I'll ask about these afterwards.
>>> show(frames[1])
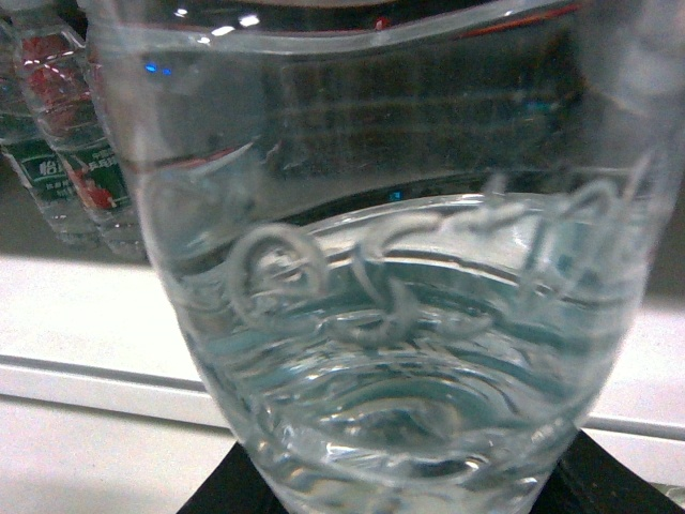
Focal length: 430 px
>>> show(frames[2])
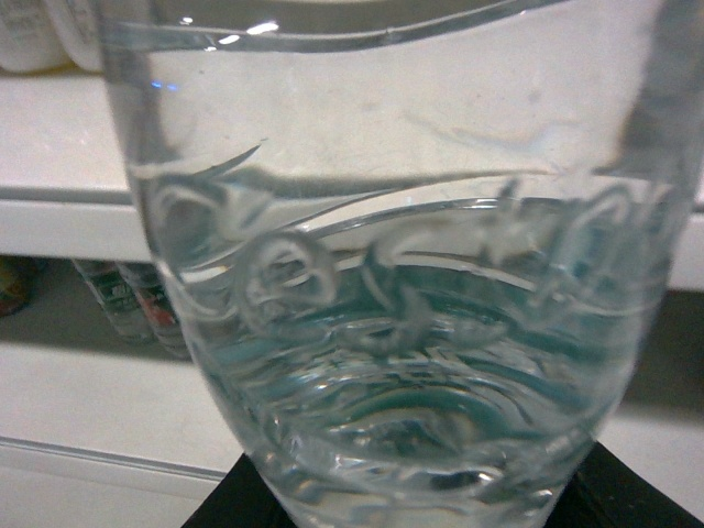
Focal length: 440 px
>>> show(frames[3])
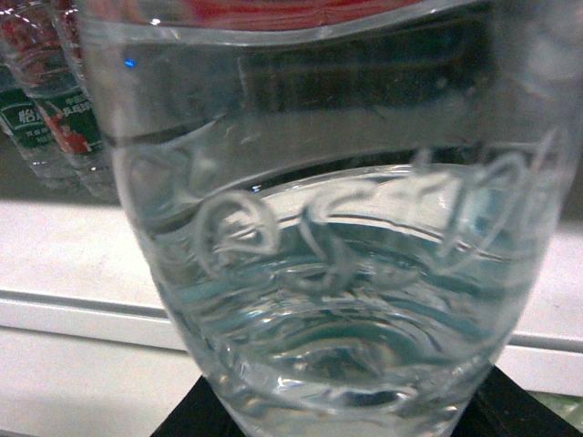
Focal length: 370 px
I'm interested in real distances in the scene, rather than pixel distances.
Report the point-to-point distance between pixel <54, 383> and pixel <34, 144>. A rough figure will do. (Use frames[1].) That's roughly 19 centimeters.
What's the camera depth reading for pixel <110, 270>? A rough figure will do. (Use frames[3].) Depth: 31 centimeters.
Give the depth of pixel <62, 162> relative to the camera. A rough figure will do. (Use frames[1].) Estimated at 33 centimeters.
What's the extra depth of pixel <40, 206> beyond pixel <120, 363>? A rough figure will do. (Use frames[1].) by 7 centimeters
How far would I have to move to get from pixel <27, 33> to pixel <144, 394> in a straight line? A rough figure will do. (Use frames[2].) approx 33 centimeters
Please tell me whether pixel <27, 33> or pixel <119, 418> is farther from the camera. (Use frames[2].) pixel <119, 418>
